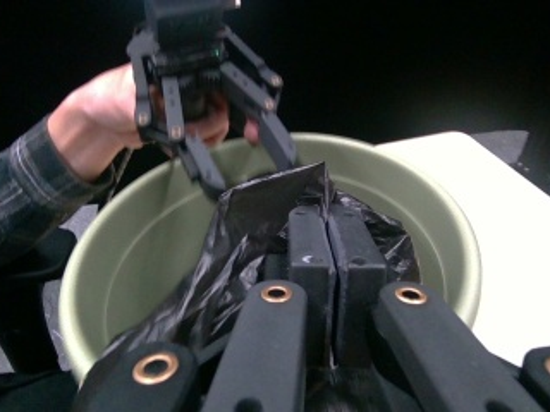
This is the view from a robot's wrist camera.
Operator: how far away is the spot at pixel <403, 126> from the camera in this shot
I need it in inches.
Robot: Approximately 56.3 inches.
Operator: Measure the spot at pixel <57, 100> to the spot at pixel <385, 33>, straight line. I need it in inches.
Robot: Roughly 40.9 inches.
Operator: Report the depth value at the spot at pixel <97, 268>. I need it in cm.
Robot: Roughly 21.6 centimeters.
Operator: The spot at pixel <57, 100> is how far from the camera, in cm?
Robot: 112.8 centimeters.
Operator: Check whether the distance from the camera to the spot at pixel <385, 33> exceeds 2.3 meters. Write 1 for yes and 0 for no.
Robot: 0
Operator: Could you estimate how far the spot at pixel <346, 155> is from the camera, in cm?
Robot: Roughly 27.0 centimeters.
